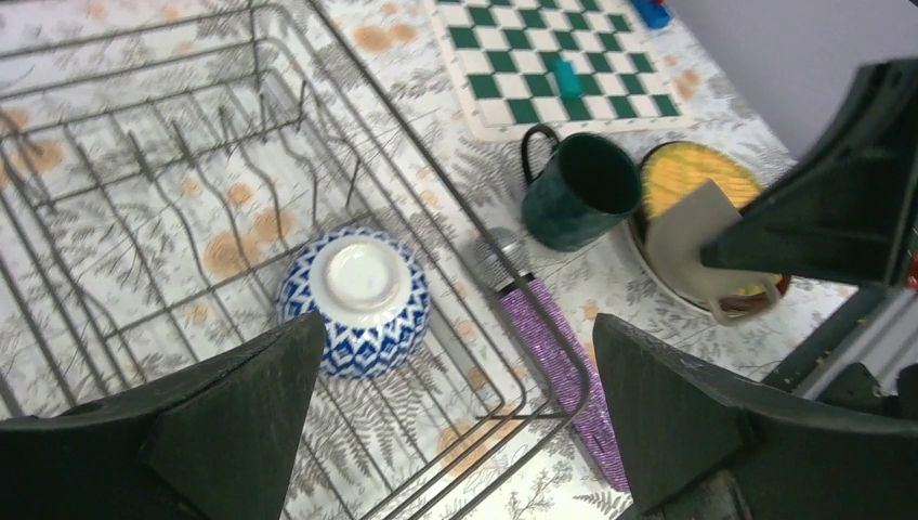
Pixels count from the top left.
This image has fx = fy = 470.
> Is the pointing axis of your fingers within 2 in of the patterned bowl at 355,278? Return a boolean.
false
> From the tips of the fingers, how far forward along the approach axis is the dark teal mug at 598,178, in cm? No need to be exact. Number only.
28
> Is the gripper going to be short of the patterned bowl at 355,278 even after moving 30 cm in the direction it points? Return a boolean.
false
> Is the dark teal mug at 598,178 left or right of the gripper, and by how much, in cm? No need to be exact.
right 14
